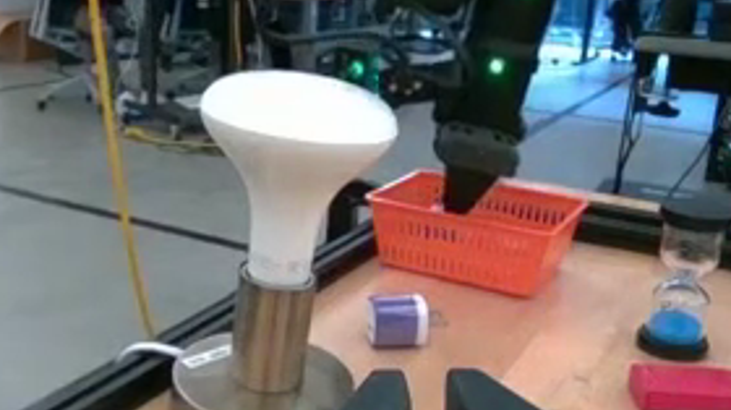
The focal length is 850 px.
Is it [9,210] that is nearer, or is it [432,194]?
[432,194]

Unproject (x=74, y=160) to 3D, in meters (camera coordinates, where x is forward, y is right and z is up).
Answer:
(3.818, -1.323, 0.198)

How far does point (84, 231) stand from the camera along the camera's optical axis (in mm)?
2964

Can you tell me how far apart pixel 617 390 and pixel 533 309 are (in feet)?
0.39

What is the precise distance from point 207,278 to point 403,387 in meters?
2.61

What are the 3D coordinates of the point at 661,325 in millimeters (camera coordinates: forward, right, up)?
(552, 193, -79)

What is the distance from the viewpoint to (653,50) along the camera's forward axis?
1.17m

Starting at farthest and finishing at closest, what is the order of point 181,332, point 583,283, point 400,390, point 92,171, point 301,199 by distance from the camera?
point 92,171 → point 583,283 → point 181,332 → point 301,199 → point 400,390

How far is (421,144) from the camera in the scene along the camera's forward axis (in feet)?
11.06

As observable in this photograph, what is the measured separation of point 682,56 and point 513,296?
63.5 cm

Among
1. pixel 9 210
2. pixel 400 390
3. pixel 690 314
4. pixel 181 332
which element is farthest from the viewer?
pixel 9 210

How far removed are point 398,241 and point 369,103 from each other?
0.837 feet

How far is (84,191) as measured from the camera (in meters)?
3.40

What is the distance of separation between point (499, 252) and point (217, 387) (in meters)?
0.27

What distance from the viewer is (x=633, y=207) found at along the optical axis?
2.741 ft

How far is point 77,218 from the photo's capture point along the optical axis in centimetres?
308.0

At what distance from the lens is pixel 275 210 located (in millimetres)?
405

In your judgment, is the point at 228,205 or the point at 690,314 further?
the point at 228,205

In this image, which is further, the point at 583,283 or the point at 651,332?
the point at 583,283

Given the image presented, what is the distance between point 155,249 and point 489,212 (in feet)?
7.52

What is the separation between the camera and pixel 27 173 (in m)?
3.60

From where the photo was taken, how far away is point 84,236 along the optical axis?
2907 millimetres

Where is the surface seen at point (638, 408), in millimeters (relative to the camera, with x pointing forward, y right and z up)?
(482, 156, -117)
